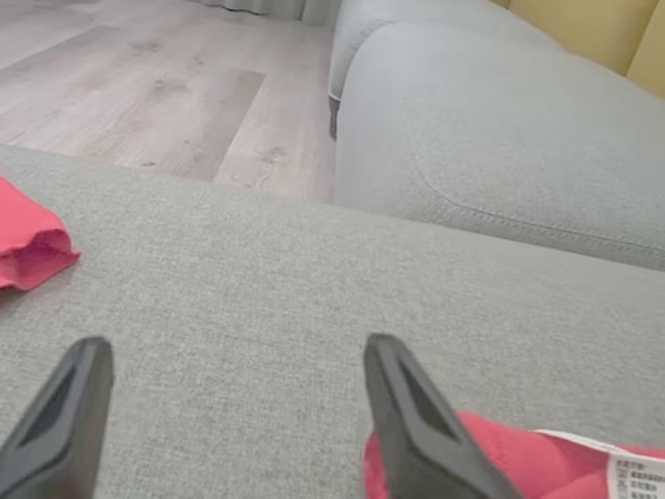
Point (513, 1) or the wooden floor at pixel (23, 53): which one is nearer the camera?
Of point (513, 1) and the wooden floor at pixel (23, 53), the one in front from the camera's view is the wooden floor at pixel (23, 53).
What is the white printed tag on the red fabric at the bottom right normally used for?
Giving care or product information
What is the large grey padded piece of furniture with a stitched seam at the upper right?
Sofa
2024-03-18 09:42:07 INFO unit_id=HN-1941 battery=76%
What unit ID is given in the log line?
HN-1941
depth check: point (319, 244) beyond point (637, 177)? Yes or no?
no
How far is point (550, 16) from where the picture was taken?
In this image, the depth of point (550, 16) is roughly 222 centimeters.
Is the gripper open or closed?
It is open
Could you figure out which of point (137, 255) and point (571, 20) is farther away?
Ranking point (137, 255) and point (571, 20) by depth, the farther comes out as point (571, 20).
